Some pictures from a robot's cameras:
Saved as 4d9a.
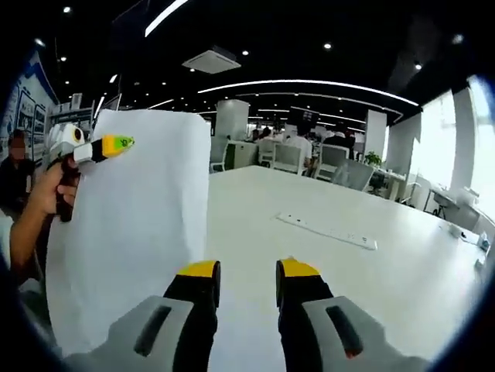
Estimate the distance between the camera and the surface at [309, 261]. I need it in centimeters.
27.5 cm
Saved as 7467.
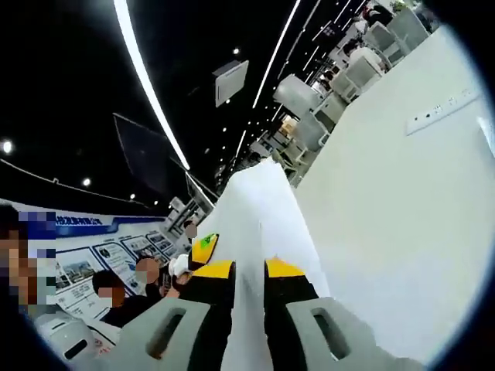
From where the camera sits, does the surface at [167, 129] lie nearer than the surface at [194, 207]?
yes
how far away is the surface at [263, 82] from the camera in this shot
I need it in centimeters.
433.2 cm
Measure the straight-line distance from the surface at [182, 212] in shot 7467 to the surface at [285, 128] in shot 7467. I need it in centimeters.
444.5 cm
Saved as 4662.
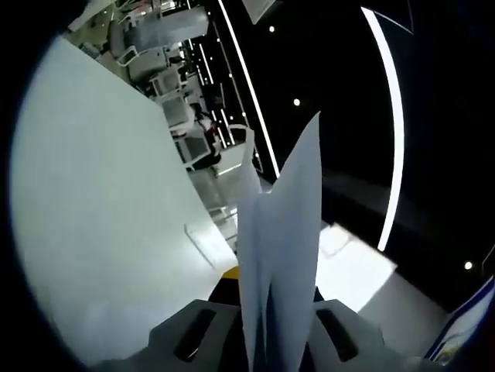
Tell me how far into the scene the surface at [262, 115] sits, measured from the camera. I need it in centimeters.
400.9 cm
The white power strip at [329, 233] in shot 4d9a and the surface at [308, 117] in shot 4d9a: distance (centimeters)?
283.7 cm
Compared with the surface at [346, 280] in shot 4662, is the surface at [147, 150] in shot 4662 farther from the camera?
no
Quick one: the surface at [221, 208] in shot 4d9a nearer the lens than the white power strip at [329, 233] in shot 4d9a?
no
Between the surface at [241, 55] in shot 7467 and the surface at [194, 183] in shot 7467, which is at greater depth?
the surface at [241, 55] in shot 7467
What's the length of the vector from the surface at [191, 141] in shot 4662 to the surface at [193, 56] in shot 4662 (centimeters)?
665.3 cm
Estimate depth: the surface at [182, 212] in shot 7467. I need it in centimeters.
473.1 cm
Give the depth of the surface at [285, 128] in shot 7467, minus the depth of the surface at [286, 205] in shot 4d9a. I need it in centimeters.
479.3 cm
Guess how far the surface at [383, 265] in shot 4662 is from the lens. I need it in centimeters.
195.9 cm
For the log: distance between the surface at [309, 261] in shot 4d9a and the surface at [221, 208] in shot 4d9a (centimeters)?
29.0 cm
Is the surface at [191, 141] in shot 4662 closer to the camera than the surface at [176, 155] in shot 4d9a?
no
